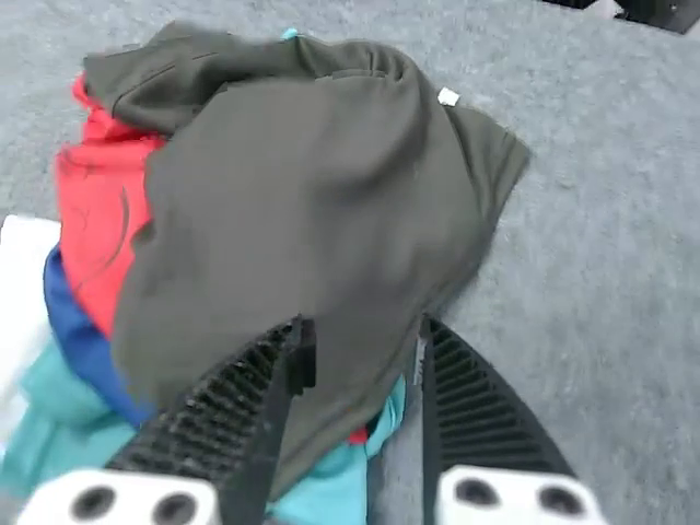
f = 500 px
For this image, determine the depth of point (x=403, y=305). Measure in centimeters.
29.3

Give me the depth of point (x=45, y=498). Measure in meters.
0.071

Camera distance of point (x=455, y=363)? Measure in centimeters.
11.3

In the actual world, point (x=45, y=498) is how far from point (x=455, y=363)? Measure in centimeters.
8.1

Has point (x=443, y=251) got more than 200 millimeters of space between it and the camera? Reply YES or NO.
YES.

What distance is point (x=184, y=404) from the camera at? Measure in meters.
0.096

